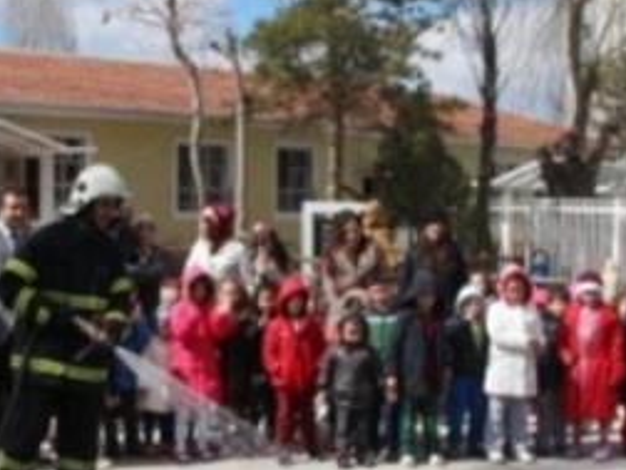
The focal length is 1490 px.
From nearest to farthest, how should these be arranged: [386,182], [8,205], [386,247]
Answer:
[8,205] < [386,247] < [386,182]

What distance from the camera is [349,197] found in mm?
30730

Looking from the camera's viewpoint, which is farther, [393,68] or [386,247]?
[393,68]

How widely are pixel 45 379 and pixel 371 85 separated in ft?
70.9

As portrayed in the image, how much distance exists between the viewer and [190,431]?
10198 millimetres

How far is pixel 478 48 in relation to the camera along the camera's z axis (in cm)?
2889

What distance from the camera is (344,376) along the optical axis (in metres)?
9.95

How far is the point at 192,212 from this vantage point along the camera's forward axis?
3200 cm

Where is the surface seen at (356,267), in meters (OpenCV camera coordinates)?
(0.33, 0.25, 11.43)

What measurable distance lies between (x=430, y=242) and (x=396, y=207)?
1572 cm

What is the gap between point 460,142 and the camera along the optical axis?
3657cm

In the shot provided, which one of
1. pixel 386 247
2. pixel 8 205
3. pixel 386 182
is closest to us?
pixel 8 205

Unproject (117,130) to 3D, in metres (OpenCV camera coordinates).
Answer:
(-4.08, -2.17, 31.30)

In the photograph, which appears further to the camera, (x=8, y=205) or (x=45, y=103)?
(x=45, y=103)

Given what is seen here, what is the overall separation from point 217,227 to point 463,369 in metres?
2.13

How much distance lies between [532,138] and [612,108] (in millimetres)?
2535

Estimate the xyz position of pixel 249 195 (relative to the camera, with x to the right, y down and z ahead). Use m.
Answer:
(-1.39, -0.86, 32.72)

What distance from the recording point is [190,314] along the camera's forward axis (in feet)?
33.4

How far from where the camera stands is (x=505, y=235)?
84.4ft

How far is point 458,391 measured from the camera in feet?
33.5

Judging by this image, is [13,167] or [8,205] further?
[13,167]

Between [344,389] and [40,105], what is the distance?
20.8 m

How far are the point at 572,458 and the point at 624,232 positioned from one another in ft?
42.9
